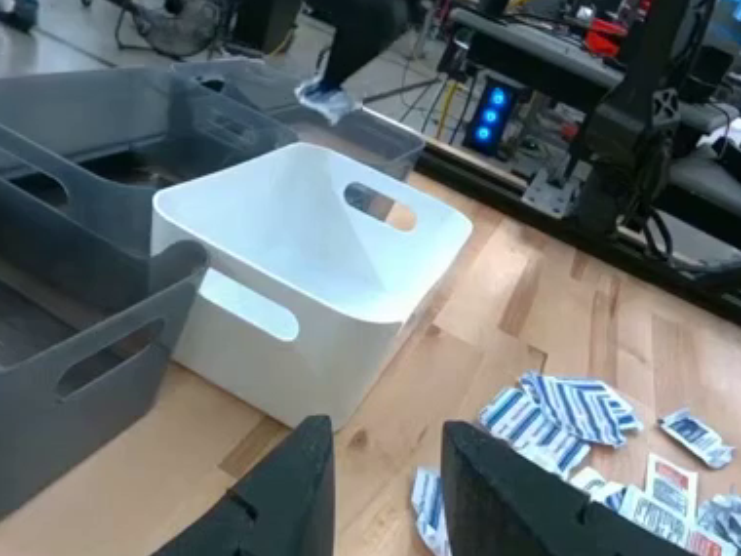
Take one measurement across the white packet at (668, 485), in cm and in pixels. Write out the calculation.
True span ≈ 3.4 cm
Opposite edges: (645, 475), (695, 498)
Span in the image = sqrt((695 - 645)^2 + (498 - 475)^2) = 55 px
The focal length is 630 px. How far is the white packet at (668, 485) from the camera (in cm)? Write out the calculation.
Distance from the camera = focal length * true span / span in the image = 630 * 3.4 / 55 = 38.9 cm
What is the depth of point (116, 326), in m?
0.232
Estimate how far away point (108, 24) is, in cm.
412.4
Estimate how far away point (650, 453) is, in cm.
42.6
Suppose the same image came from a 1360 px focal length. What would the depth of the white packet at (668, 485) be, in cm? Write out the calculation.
Distance from the camera = focal length * true span / span in the image = 1360 * 3.4 / 55 = 84.1 cm
